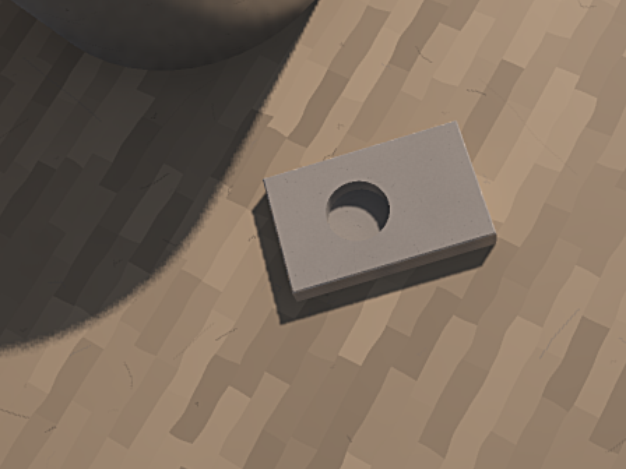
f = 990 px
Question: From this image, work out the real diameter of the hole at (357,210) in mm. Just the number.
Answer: 20

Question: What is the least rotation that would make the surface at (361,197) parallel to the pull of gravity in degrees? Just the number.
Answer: 88

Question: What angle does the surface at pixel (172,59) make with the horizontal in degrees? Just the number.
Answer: 78

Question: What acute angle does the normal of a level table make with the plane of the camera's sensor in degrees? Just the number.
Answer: 68

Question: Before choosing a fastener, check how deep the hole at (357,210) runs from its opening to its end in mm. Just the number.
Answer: 7

